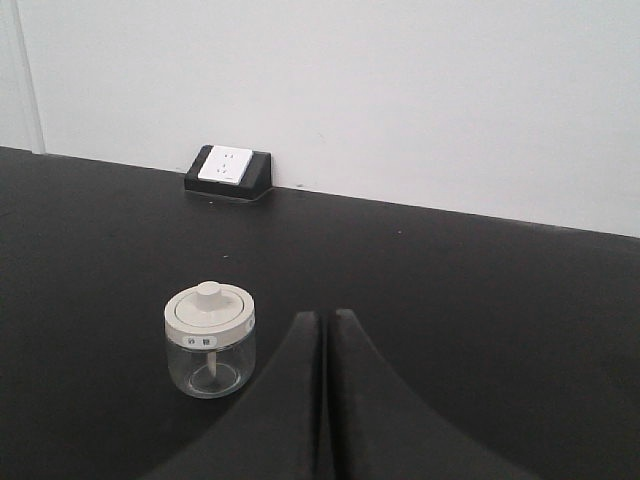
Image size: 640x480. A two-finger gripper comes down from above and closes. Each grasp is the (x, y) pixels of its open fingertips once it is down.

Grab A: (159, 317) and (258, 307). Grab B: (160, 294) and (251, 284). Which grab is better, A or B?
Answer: A

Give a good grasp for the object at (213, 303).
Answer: [[159, 323], [259, 311]]

